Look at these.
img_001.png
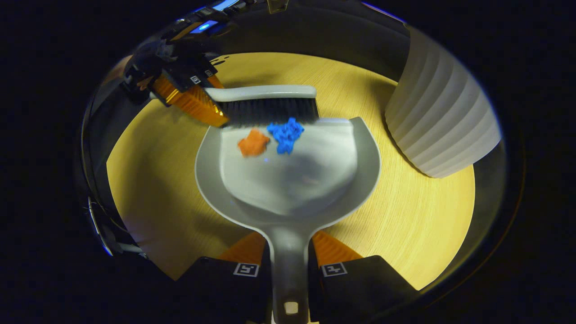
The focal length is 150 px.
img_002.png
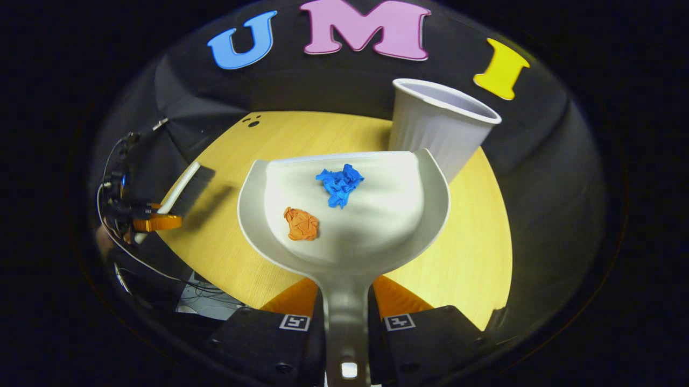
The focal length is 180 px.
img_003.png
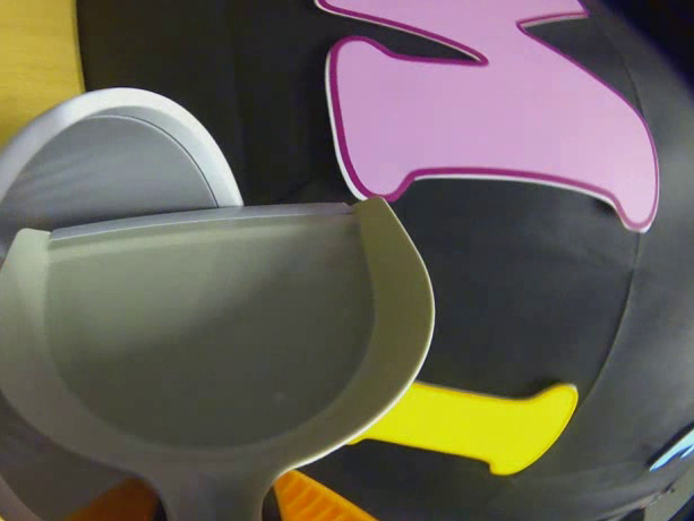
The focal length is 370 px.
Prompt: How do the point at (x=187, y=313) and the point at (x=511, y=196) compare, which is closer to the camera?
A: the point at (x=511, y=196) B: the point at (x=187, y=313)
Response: B

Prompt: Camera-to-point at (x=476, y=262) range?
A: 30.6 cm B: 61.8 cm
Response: A

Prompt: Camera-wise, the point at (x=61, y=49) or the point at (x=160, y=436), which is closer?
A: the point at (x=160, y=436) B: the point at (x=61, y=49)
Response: A

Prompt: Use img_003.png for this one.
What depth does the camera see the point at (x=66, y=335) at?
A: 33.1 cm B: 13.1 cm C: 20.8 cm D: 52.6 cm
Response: B

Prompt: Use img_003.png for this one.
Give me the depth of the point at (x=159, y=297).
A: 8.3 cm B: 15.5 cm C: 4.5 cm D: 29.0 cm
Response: B

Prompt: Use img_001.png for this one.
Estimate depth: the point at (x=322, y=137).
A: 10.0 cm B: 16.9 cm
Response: B

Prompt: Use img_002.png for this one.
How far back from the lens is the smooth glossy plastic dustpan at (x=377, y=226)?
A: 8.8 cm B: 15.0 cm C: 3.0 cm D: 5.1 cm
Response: B

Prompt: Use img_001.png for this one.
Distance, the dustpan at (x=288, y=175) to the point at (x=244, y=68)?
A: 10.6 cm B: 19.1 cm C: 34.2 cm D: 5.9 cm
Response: C

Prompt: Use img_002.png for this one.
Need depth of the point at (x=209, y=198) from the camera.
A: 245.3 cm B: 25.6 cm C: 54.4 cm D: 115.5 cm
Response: B

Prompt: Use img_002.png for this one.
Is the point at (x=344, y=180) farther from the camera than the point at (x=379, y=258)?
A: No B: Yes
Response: B

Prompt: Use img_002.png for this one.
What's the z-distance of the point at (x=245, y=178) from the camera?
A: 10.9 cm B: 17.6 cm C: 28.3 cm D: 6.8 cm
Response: C

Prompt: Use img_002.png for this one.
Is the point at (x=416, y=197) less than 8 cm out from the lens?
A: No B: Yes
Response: A

